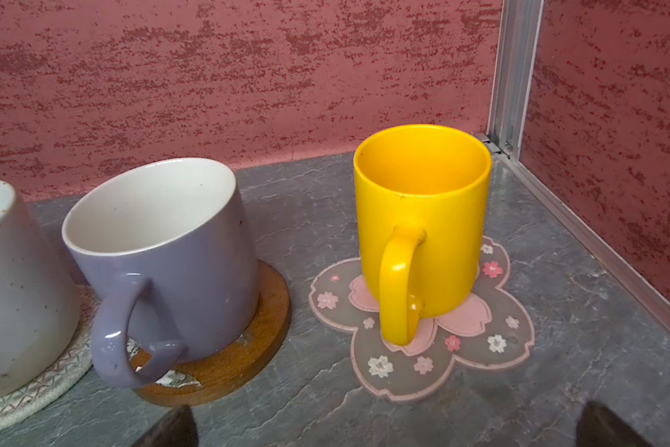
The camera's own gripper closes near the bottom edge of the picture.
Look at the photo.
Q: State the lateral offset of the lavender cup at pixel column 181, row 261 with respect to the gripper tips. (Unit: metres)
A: From here, 0.095 m left.
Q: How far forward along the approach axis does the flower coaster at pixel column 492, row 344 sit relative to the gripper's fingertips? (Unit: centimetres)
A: I'd say 11.9 cm.
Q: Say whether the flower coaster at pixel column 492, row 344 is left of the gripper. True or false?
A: False
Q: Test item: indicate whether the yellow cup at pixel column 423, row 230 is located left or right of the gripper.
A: right
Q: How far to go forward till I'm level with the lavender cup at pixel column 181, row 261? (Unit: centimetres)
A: Something like 9.8 cm.
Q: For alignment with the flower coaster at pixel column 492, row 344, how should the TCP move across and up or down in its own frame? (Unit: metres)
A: You'd move 0.073 m right and 0.094 m down.
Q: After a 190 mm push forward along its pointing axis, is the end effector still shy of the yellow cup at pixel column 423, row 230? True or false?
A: False
